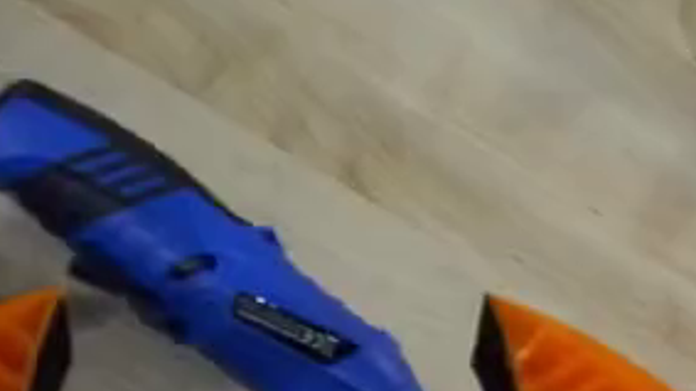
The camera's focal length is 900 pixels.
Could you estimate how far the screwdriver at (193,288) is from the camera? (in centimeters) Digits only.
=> 30.7
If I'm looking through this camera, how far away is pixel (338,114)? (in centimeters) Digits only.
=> 38.9
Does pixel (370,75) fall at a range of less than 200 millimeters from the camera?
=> Nope
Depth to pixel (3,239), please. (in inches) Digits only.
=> 12.8
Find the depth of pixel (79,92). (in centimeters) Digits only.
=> 34.6
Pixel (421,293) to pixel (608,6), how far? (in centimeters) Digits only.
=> 17.5
